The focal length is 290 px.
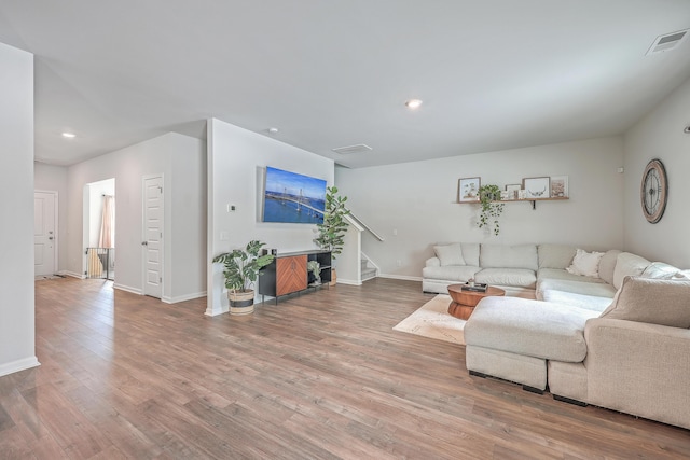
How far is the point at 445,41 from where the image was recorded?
2270 mm

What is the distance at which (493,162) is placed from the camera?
5.72 metres

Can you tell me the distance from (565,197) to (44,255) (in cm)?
1111

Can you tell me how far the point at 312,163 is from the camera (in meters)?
5.80

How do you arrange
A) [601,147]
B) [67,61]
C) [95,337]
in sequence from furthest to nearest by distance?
[601,147] > [95,337] > [67,61]

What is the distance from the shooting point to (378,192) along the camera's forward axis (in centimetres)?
701

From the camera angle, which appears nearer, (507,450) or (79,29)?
(507,450)

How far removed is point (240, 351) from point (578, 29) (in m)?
3.83

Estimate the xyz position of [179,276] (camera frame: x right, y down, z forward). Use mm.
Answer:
(-2626, 736, 4637)

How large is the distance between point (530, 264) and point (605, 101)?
8.91 ft

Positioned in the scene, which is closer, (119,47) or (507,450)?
(507,450)

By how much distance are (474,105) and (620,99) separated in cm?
160

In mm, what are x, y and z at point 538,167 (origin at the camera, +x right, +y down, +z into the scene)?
(3536, -1143, 5340)

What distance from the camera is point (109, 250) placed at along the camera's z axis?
6.98 m

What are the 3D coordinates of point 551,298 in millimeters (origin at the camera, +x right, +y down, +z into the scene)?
(2295, 767, 3248)

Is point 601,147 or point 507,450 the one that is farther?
point 601,147

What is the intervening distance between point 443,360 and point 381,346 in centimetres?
61

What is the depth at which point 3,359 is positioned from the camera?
2381 mm

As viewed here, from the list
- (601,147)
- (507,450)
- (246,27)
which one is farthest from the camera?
(601,147)

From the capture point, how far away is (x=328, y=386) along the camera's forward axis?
87.3 inches

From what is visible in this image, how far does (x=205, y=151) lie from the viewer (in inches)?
200

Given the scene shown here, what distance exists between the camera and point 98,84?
3020 mm

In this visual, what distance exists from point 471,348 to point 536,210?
4.16 meters
